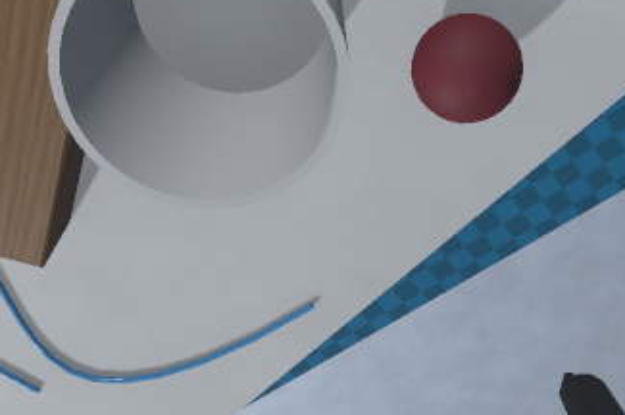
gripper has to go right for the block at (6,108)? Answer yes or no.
no
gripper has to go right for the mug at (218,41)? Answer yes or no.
no
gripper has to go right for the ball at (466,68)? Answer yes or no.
yes
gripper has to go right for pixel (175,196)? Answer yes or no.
no
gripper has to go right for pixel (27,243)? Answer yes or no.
no
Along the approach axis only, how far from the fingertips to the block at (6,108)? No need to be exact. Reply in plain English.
The block at (6,108) lies ahead of the gripper tips, along the gripper axis, by 15 centimetres.
